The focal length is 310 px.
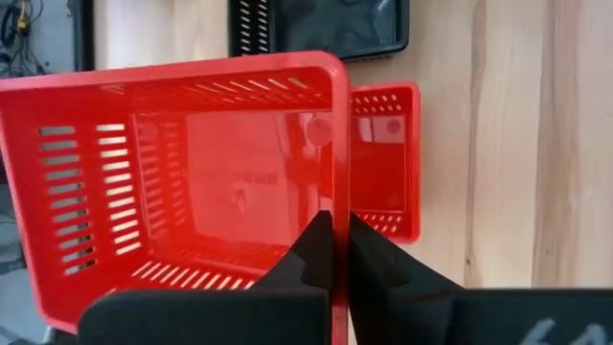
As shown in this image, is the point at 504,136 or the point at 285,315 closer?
the point at 285,315

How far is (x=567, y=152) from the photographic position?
227mm

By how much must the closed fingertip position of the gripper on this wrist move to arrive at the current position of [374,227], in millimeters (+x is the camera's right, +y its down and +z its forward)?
(41, 21, 131)

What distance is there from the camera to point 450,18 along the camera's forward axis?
256 millimetres

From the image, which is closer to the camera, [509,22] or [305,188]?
[305,188]

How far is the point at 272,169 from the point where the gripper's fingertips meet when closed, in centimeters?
7.4

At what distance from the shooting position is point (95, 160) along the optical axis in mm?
176

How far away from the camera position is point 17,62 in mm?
2112

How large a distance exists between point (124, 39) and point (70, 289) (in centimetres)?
38.3

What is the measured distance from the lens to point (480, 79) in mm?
249

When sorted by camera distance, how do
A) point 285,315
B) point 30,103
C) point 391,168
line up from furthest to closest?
point 391,168 > point 30,103 > point 285,315

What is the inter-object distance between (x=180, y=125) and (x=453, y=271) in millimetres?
241

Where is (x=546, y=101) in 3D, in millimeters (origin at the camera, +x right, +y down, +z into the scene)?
(179, -56, 231)

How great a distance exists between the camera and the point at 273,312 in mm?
35

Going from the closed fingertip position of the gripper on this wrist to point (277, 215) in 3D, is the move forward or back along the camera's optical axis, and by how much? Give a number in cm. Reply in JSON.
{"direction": "forward", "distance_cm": 6.6}

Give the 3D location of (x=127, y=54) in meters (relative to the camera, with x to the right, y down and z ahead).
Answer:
(-0.248, -0.166, 0.421)

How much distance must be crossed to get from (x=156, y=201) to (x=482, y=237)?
0.812ft

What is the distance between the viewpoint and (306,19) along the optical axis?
0.31 m

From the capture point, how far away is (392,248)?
0.252 ft

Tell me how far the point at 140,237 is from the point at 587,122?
320 mm

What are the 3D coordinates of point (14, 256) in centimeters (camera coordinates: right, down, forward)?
(-206.9, 56.8, 216.3)

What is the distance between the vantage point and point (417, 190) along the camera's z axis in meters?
0.23

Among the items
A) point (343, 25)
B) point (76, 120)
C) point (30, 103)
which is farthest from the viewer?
point (343, 25)

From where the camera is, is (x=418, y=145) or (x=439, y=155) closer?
(x=418, y=145)

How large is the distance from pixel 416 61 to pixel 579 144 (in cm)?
13.7

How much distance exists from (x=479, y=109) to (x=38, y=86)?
0.910 feet

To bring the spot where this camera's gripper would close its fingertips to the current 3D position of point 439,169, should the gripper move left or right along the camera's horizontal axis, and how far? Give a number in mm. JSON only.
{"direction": "right", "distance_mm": 101}
